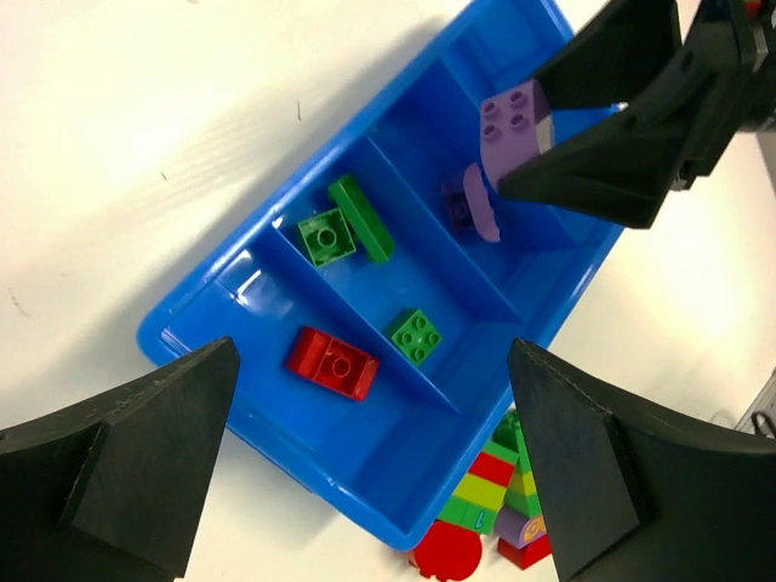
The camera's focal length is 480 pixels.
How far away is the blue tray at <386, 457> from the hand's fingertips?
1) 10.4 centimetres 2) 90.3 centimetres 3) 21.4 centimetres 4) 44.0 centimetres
3
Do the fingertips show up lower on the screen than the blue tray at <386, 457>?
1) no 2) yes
1
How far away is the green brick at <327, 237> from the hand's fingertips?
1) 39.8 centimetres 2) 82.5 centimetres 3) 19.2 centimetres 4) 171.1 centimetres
3
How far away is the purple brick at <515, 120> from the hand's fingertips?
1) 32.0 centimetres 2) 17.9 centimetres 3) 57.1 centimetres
2
